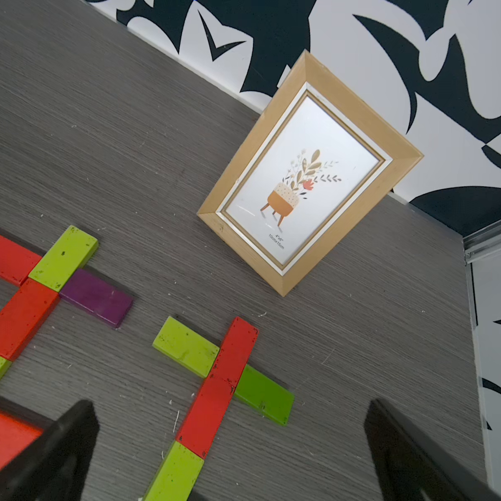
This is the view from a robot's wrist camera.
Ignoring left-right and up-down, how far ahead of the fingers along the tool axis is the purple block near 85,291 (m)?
0.155 m.
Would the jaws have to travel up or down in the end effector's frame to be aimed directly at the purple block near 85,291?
Down.
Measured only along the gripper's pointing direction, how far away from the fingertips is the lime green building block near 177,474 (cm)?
6.6 cm.
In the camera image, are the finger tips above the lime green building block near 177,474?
Yes.
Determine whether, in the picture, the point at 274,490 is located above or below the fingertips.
Below.
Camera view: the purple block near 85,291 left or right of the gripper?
Left.
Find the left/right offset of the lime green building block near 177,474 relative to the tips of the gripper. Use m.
0.049 m left.
